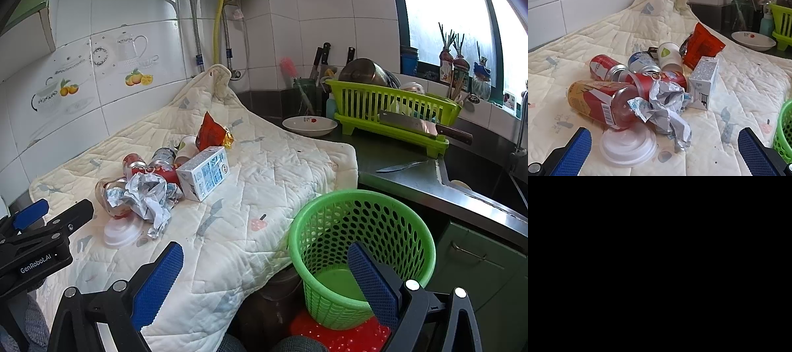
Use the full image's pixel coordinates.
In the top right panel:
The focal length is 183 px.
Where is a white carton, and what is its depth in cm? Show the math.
Pixel: (703, 81)
Edge pixels: (688, 79), (713, 85)
Size in pixels = sqrt((713 - 688)^2 + (85 - 79)^2) = 26 px
Actual size ≈ 4.4 cm
Distance from the camera = focal length * actual size / size in pixels = 183 * 4.4 / 26 = 31.0 cm
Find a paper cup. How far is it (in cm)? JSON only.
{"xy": [669, 57], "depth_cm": 42.1}
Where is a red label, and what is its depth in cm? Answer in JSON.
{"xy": [601, 104], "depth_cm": 25.9}
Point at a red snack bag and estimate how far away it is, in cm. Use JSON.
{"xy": [700, 44], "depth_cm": 40.2}
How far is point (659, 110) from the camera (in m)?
0.244
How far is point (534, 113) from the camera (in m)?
0.331
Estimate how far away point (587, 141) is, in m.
0.104
